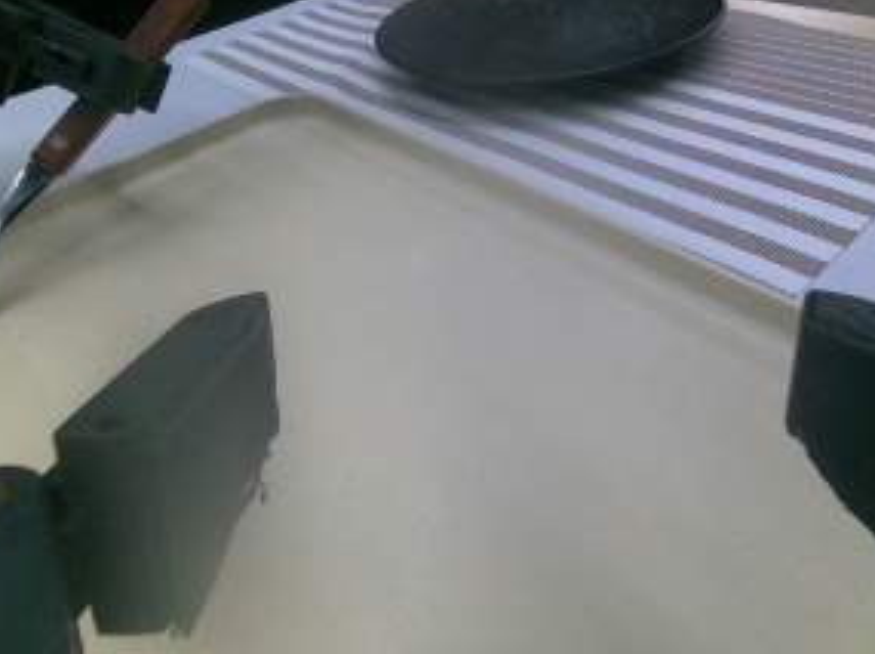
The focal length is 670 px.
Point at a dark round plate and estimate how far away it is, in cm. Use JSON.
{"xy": [560, 19], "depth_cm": 42.7}
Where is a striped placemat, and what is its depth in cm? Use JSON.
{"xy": [747, 145], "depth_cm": 29.4}
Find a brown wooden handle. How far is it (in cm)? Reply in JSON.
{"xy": [182, 4], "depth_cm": 27.0}
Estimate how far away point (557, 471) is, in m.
0.18
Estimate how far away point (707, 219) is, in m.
0.26
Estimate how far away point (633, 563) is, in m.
0.15
